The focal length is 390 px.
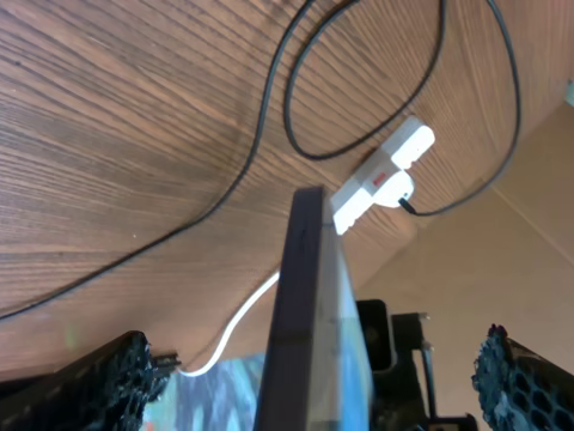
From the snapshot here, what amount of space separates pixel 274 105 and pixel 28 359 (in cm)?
35.9

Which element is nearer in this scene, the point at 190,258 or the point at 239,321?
the point at 190,258

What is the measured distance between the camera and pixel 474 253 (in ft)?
2.472

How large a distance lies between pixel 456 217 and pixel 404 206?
14.95 inches

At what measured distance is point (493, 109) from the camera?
22.37 inches

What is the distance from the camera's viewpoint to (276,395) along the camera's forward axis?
61mm

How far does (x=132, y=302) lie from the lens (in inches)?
17.38

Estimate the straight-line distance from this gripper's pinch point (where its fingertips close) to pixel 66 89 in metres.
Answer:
0.226

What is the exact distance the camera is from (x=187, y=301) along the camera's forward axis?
50.5cm

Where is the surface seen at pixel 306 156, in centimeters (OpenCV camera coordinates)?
(2.2, -6.2, 40.8)

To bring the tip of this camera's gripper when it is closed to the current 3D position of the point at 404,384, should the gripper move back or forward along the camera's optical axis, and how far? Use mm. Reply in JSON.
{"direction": "forward", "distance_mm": 115}

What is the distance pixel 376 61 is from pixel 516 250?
0.549 m

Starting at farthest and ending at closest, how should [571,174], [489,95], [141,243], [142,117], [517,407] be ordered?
[571,174], [489,95], [141,243], [142,117], [517,407]

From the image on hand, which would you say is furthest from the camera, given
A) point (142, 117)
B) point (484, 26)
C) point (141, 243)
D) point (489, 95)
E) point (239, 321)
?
point (239, 321)

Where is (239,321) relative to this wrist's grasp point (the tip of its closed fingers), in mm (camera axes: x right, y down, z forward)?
(-83, 138, 545)

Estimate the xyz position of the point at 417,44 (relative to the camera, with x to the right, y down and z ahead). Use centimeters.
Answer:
(12.9, -16.7, 37.0)

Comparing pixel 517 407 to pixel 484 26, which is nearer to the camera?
pixel 517 407

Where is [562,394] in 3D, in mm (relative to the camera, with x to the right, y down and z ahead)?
(48, 31, 62)

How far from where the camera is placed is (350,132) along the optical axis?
1.381 ft

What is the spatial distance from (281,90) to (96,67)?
14.0cm

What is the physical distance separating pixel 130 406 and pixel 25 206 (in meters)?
0.247

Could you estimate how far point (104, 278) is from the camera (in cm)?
38.7

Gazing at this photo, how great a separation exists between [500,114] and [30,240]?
0.636m

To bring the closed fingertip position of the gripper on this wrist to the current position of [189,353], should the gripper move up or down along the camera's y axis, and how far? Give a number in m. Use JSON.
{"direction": "down", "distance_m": 0.187}

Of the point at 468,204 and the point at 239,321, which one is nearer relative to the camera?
the point at 239,321

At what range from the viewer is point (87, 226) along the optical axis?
328 mm

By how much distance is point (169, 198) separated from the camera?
0.350 metres
